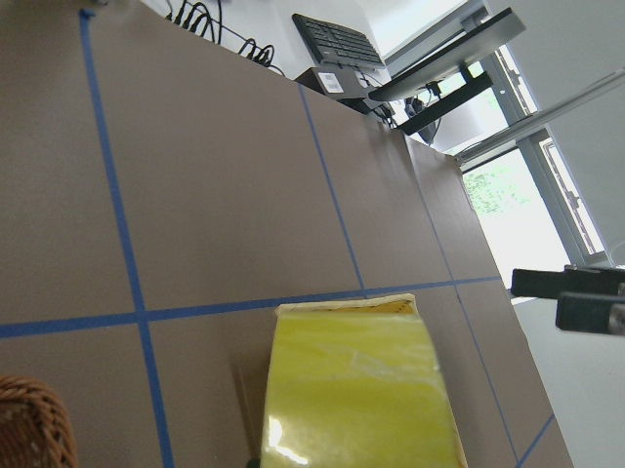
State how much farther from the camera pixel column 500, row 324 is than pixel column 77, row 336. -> 0.839m
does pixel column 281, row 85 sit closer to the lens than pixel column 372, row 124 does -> Yes
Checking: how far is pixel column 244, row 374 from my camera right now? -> 0.481m
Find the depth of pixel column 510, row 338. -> 1.215m
